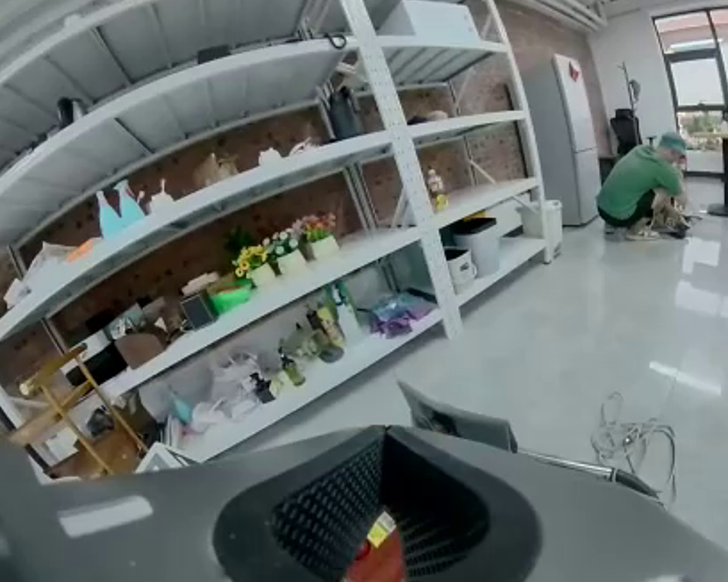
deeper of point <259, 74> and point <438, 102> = point <438, 102>
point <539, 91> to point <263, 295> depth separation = 69.9 cm
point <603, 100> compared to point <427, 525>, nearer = point <427, 525>
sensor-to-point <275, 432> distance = 112.6 cm
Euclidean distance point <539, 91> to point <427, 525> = 278.5 cm
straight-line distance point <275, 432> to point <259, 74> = 146.5 cm
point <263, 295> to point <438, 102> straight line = 181.3 cm
